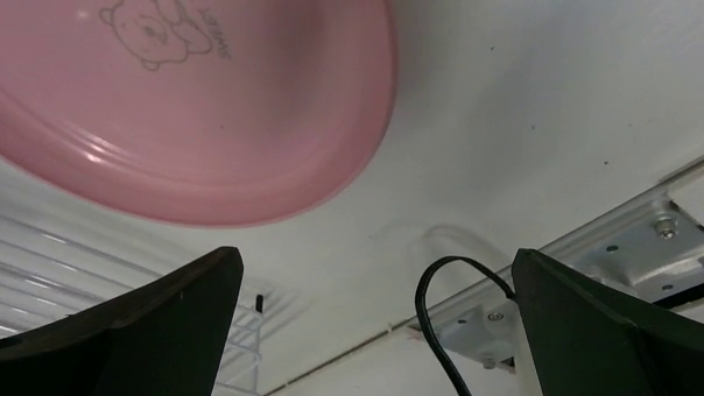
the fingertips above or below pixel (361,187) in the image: below
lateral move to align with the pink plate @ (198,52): 7.4cm left
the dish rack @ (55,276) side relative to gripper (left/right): left
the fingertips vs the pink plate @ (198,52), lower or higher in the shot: lower
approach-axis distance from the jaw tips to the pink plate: 9.1cm
